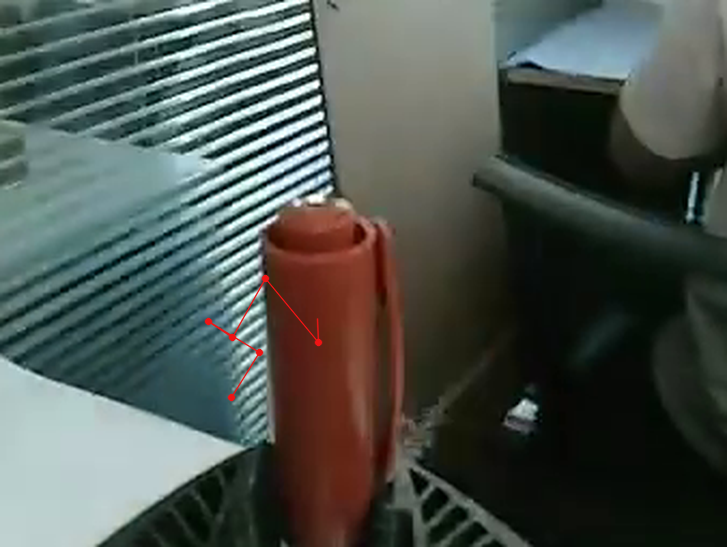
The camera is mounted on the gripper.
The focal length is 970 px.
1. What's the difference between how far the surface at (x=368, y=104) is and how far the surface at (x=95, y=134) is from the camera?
around 222 millimetres
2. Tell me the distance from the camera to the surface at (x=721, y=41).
around 815 millimetres
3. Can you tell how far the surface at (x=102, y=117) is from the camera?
around 897 millimetres
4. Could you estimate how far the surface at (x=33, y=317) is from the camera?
around 856 millimetres
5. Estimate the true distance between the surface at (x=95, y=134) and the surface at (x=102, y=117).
around 17 millimetres
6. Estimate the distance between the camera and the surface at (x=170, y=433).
around 672 millimetres
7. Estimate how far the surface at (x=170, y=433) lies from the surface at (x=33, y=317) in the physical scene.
around 252 millimetres
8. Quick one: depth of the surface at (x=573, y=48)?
around 1638 millimetres
